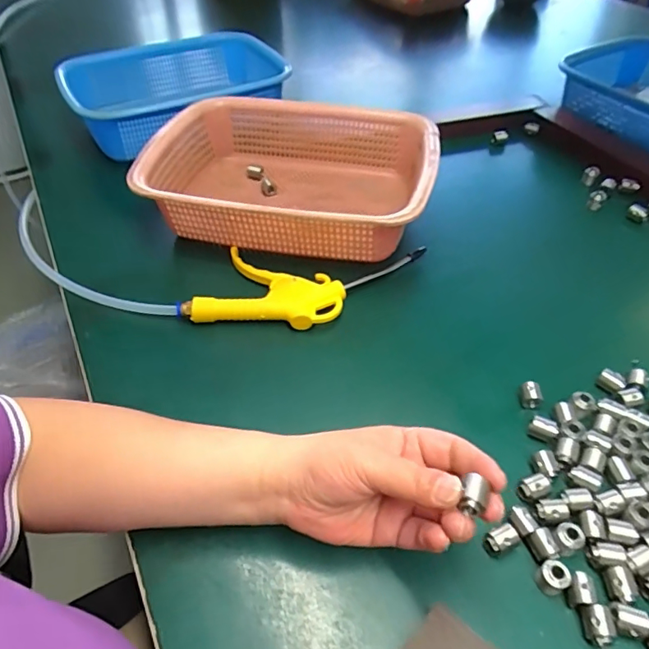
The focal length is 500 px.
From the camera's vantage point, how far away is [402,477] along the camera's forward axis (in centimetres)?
26.5

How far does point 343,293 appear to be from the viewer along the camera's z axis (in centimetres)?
47.4

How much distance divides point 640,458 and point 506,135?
0.464 m

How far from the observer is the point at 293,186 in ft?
2.027

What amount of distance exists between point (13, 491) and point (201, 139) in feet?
1.467

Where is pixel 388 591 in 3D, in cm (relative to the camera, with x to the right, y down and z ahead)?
(3.9, 16.3, 30.8)

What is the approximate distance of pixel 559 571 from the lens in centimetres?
29.8

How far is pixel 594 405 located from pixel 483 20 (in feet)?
3.104

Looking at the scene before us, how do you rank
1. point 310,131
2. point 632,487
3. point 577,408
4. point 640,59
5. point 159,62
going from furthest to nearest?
point 159,62, point 640,59, point 310,131, point 577,408, point 632,487

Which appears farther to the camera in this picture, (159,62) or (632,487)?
(159,62)

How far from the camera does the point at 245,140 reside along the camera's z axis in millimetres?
640

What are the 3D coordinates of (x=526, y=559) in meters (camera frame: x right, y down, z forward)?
(0.128, 0.149, 0.320)

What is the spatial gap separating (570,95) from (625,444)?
1.780ft

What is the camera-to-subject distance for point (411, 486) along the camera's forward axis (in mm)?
262

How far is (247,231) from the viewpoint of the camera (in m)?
0.493

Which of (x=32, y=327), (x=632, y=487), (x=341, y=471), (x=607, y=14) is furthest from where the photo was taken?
(x=607, y=14)

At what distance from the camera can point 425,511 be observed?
28.9 centimetres

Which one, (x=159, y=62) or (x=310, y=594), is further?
(x=159, y=62)

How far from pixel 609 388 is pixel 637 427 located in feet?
0.134

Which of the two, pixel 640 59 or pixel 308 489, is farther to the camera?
pixel 640 59

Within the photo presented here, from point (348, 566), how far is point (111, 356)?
0.282 meters

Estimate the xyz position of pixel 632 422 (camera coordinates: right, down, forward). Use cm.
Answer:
(22.6, 7.2, 37.1)

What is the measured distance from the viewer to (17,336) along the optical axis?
1.216 meters
